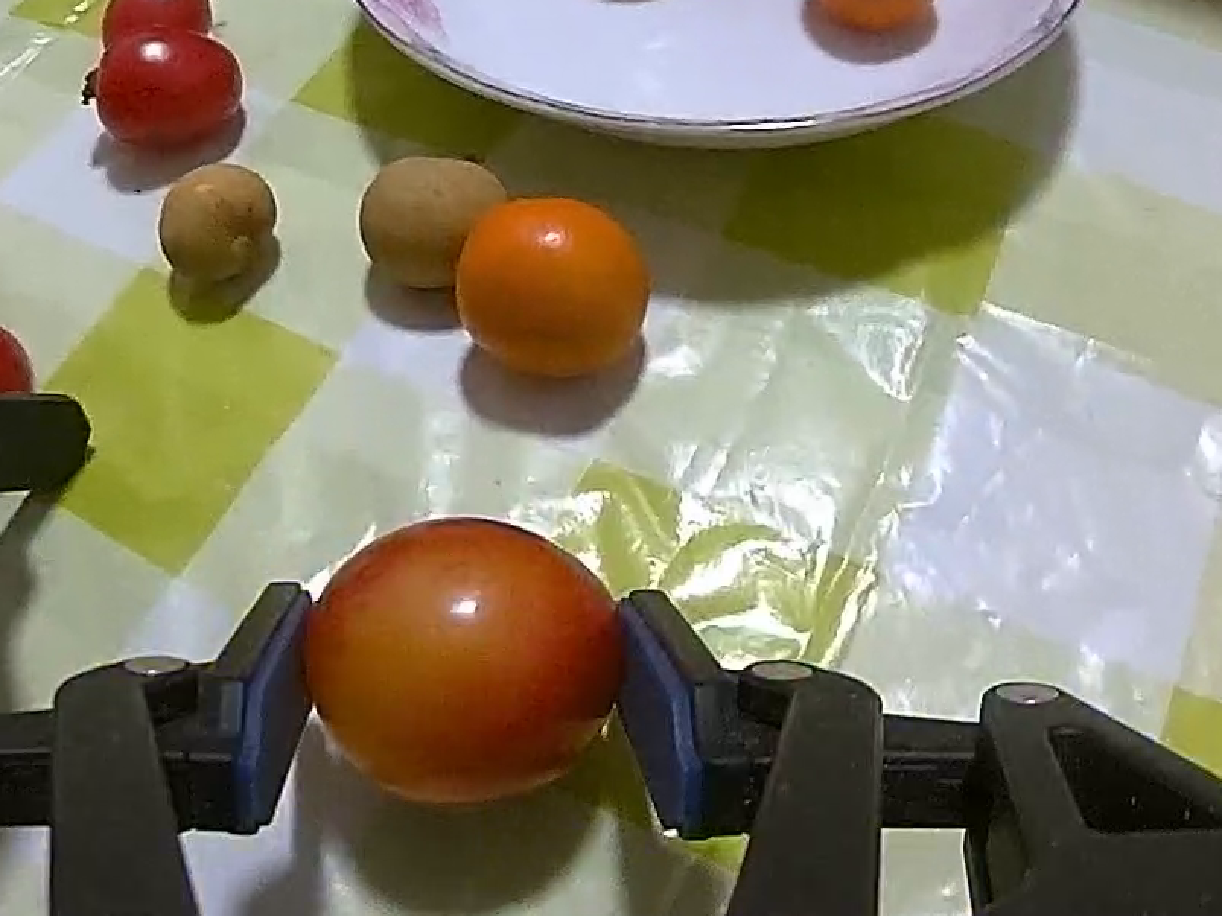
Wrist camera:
1. Which of the large red tomato at pixel 463,652 or the orange at pixel 556,288 would a ball rolled straight from the camera at constant speed take longer to hit, if aimed at each in turn?
A. the large red tomato
B. the orange
B
2. Which of the orange at pixel 556,288 or the large red tomato at pixel 463,652 could the wrist camera touch with a longer straight move?
A. the orange
B. the large red tomato
A
